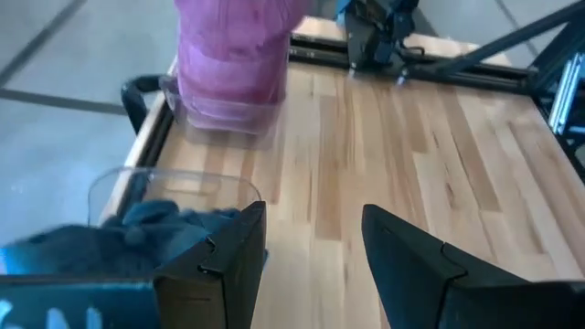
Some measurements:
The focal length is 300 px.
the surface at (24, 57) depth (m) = 1.7
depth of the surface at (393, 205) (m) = 0.5
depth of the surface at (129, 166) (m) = 0.4
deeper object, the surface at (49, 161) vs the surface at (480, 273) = surface at (49, 161)
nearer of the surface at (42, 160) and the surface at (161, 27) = surface at (42, 160)
